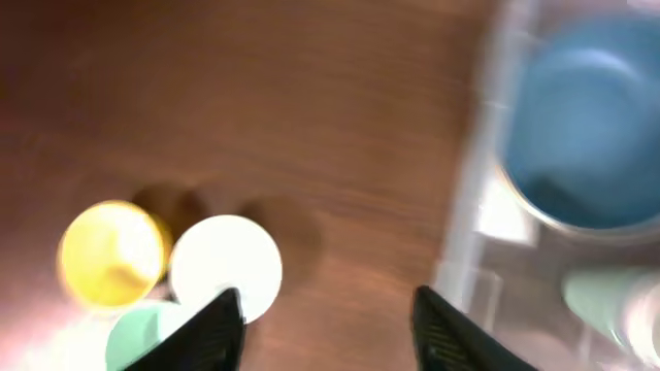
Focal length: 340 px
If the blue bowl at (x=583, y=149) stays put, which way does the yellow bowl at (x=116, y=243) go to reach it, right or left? Right.
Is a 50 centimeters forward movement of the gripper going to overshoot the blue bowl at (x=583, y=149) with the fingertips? Yes.
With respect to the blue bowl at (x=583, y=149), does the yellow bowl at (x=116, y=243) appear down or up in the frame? Down.
